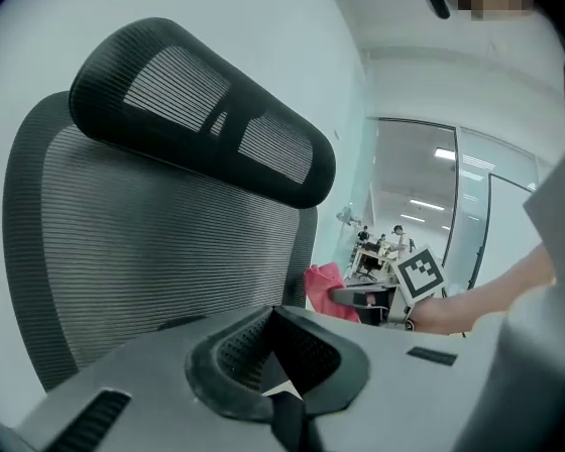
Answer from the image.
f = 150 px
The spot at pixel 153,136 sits 11.1 cm from the camera.
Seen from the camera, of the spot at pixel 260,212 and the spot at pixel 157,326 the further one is the spot at pixel 260,212.
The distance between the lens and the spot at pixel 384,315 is 19.9 cm.
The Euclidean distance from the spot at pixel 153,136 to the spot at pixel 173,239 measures 11.4 cm.
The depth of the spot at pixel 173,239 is 15.0 cm.
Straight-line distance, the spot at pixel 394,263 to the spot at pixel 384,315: 8.8 cm.
